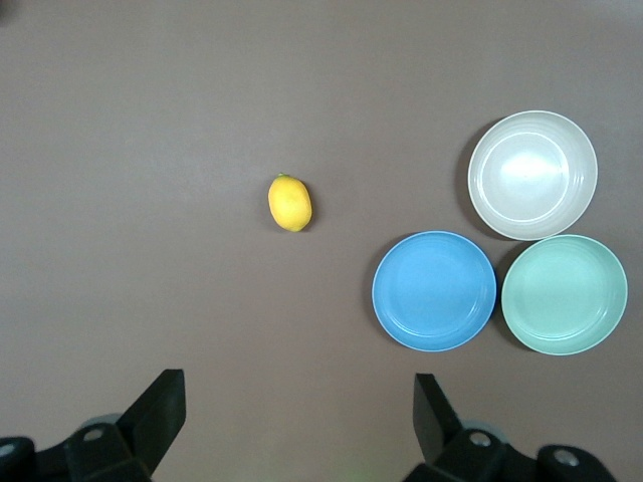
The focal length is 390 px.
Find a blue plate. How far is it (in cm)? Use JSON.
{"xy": [434, 283], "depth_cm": 63.7}
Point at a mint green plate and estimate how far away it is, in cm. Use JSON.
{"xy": [564, 300], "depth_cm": 63.0}
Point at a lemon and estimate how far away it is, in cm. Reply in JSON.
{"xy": [288, 200], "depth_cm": 57.3}
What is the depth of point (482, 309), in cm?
62.6
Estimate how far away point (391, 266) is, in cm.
63.2
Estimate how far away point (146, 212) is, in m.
0.645
